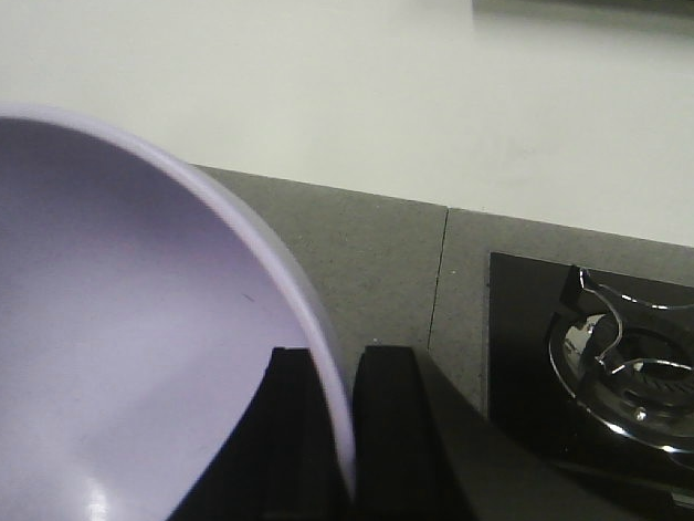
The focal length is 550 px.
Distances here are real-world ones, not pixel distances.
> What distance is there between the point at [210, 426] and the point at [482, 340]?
17.9 in
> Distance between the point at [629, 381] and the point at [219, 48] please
25.0 in
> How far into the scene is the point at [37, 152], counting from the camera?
4.7 in
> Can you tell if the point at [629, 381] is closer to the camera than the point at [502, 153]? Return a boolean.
true
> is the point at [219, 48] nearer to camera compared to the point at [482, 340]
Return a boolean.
false
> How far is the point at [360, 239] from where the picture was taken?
28.3 in
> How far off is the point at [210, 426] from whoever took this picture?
6.5 in
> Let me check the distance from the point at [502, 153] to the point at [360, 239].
9.0 in
